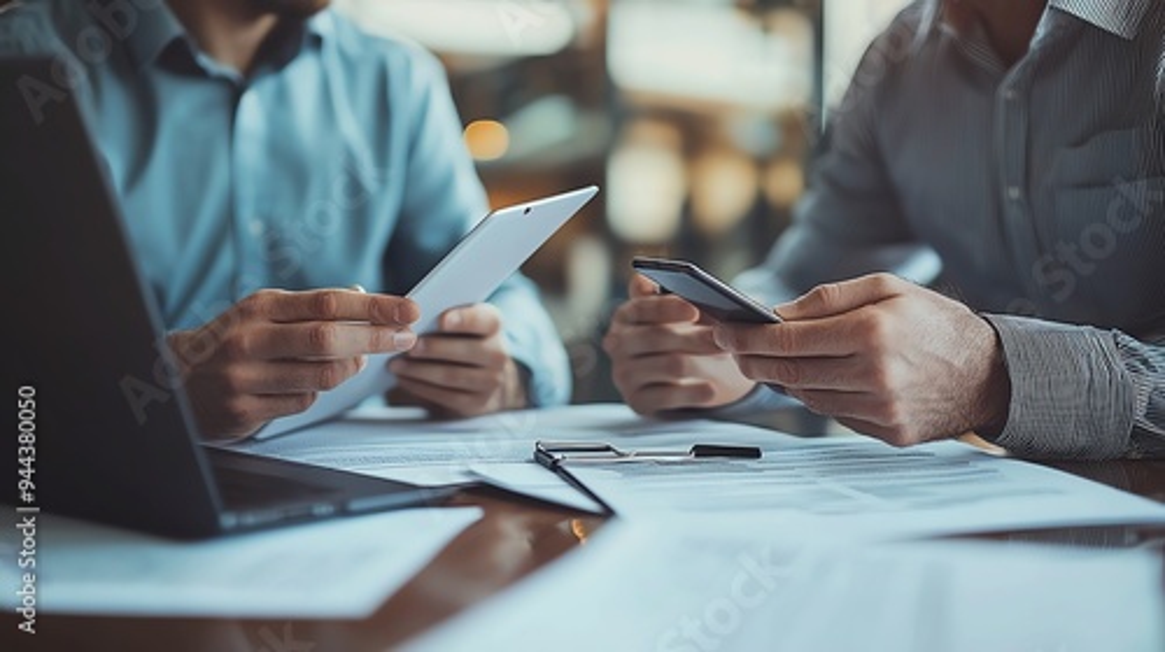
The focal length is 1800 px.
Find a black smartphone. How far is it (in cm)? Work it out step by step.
Location: (704, 292)
Endpoints: (632, 259), (777, 322)
Size in the image = √((777 - 632)² + (322 - 259)²) = 158 px
Real size ≈ 8.5 cm
Distance = focal length × real size / size in the image = 1800 × 8.5 / 158 = 96.8 cm
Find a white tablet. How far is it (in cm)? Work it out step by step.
Location: (453, 289)
Endpoints: (255, 436), (595, 187)
Size in the image = √((595 - 255)² + (436 - 187)²) = 421 px
Real size ≈ 25.9 cm
Distance = focal length × real size / size in the image = 1800 × 25.9 / 421 = 110.7 cm
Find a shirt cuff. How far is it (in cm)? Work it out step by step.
Location: (1063, 390)
Endpoints: (1005, 315), (1110, 457)
Size in the image = √((1110 - 1005)² + (457 - 315)²) = 177 px
Real size ≈ 10.2 cm
Distance = focal length × real size / size in the image = 1800 × 10.2 / 177 = 103.7 cm
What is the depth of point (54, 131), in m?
0.753
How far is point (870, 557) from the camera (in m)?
0.808
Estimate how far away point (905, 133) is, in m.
1.478
